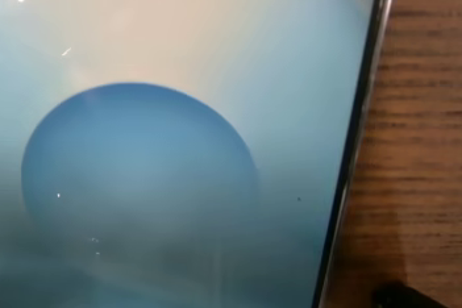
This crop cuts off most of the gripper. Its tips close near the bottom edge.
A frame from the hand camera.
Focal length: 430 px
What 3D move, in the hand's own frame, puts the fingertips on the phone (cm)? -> Head 0.6 centimeters left, 5.8 centimeters up and 0.6 centimeters back.
